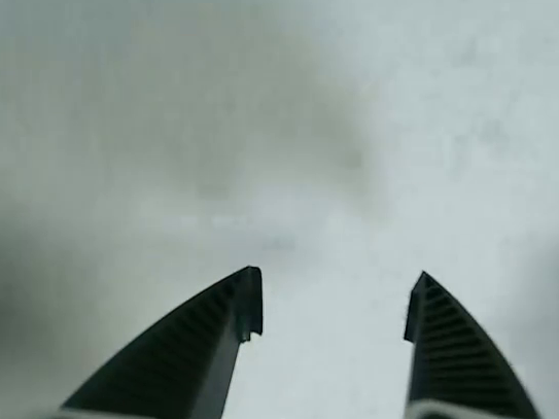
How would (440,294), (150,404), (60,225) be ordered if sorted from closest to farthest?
(150,404) → (440,294) → (60,225)

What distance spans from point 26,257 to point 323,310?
94 millimetres

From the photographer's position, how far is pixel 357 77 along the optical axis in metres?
0.146

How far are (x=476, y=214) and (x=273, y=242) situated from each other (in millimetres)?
70

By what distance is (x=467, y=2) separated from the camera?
0.147 m

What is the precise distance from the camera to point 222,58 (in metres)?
0.140

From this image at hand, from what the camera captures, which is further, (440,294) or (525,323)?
(525,323)

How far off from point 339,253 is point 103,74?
90 millimetres

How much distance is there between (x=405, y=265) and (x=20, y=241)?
12.1cm

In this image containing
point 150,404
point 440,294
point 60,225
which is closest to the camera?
point 150,404

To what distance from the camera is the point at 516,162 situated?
156 millimetres

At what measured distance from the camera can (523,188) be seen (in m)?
0.157

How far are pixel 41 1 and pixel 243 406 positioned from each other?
0.452 ft

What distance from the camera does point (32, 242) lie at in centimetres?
14.1

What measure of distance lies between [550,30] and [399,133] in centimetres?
6.0

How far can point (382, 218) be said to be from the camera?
0.153m

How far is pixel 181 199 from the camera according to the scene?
144 millimetres

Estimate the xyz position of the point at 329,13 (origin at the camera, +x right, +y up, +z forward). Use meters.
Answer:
(0.015, 0.059, 0.142)

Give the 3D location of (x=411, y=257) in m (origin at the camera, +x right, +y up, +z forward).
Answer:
(0.045, -0.016, 0.156)

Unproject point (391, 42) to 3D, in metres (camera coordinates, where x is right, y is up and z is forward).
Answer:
(0.035, 0.052, 0.146)

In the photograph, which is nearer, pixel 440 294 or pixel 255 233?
pixel 440 294

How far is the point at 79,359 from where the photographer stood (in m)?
0.147
